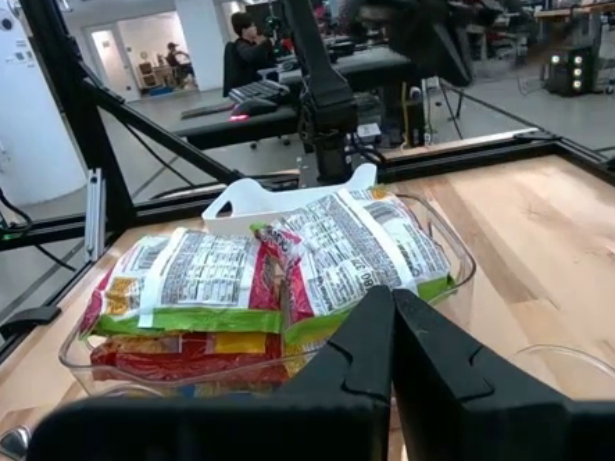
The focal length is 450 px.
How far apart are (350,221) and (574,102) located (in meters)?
5.257

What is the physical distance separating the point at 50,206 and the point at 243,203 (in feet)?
12.407

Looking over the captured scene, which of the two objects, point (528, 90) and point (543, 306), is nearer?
point (543, 306)

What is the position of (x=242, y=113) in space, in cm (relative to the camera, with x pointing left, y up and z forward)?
(17.5, 32.0, 125.5)

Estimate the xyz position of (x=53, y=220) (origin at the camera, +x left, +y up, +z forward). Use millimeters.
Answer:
(447, 18, 840)

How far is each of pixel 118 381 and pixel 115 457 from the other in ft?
0.936

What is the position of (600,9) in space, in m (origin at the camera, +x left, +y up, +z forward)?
(-3.156, 2.393, 4.546)

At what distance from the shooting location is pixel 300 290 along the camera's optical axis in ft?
0.871

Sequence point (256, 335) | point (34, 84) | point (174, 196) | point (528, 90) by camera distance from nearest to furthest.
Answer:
point (256, 335)
point (174, 196)
point (34, 84)
point (528, 90)

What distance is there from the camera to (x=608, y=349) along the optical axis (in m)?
0.319

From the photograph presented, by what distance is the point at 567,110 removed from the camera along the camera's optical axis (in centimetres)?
431.1

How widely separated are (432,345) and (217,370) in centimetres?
23.4

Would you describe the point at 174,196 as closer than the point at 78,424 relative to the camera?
No

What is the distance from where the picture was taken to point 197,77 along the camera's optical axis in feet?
15.970

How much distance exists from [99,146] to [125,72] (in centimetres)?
461.4

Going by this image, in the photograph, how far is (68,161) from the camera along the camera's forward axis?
3.864 metres

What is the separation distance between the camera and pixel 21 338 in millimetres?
520

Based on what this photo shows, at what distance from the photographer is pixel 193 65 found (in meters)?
4.828

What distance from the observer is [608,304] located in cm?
36.3

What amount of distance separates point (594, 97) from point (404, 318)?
559.9cm

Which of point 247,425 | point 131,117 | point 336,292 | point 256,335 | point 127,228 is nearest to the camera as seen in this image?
point 247,425

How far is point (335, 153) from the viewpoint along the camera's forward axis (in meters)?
0.713

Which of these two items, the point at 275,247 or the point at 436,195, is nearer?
the point at 275,247
